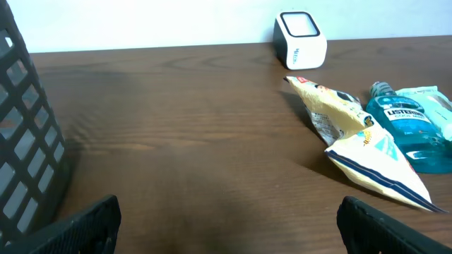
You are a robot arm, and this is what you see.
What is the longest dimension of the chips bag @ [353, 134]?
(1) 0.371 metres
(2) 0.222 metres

2

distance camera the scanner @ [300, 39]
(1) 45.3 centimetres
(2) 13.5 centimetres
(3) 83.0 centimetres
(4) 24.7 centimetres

1

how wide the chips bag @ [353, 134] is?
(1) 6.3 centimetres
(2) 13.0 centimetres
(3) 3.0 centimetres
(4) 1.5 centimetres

1

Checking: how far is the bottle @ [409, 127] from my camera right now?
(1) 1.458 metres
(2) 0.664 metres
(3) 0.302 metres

3

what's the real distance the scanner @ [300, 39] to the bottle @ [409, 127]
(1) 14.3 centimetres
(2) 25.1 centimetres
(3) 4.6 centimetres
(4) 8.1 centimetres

2

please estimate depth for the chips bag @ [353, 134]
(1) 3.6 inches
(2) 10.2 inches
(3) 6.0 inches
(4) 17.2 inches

2

